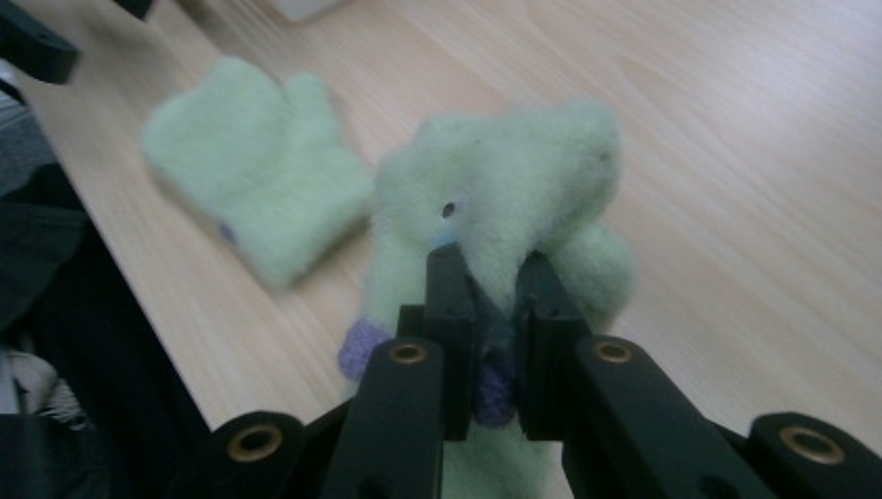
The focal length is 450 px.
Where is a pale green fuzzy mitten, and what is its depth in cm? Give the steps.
Pixel: (246, 150)
Endpoints: (202, 217), (328, 102)
Size in the image = √((328 - 202)² + (217 - 102)²) = 171 px
Actual size ≈ 7.3 cm
Depth = focal length · actual size / size in the image = 450 · 7.3 / 171 = 19.2 cm
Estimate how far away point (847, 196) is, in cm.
19.5
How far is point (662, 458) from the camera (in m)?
0.05
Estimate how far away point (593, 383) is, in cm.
6.3
